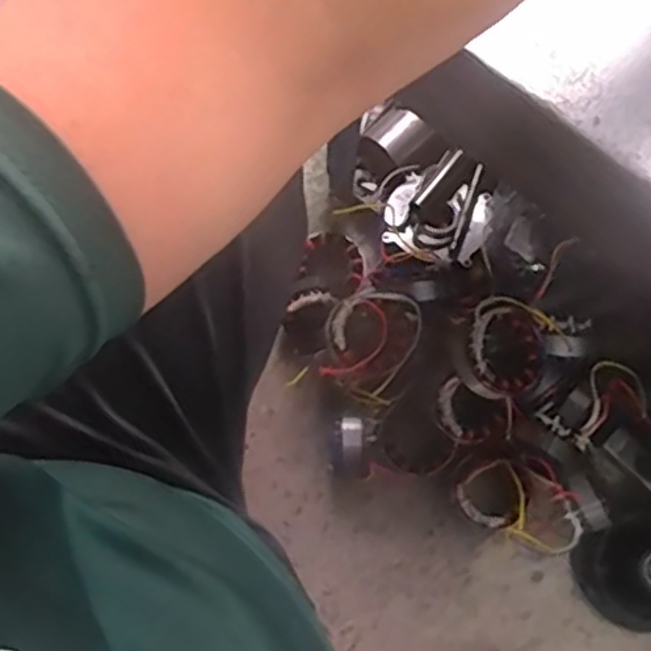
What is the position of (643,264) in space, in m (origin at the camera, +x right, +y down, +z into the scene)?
(0.329, -0.064, 0.781)

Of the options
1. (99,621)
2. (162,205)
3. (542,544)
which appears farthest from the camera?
(542,544)

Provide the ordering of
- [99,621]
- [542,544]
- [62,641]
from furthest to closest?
[542,544]
[99,621]
[62,641]

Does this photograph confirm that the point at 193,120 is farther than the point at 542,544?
No

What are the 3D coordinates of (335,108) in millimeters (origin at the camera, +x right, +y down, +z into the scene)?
(3, -70, 237)

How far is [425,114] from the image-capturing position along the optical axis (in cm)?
91.6

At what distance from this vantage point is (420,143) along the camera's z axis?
0.91 meters

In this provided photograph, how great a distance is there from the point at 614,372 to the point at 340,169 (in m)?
0.37

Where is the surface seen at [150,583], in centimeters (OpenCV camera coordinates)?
(-8.5, 12.5, 36.6)

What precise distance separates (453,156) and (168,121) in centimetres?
73.0

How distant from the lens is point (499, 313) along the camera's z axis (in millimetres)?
754

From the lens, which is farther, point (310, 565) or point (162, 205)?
point (310, 565)

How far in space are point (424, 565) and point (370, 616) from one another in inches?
3.32

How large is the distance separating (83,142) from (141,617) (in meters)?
0.24

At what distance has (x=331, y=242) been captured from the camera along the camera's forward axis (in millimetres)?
907

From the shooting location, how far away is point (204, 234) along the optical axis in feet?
0.75

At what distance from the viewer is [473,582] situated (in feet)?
2.90

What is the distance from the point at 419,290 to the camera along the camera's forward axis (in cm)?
79.7

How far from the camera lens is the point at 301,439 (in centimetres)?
90.3

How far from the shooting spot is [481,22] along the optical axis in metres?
0.25

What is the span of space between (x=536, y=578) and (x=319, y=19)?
0.81 meters

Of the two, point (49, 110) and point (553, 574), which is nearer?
point (49, 110)

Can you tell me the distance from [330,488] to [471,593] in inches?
7.93
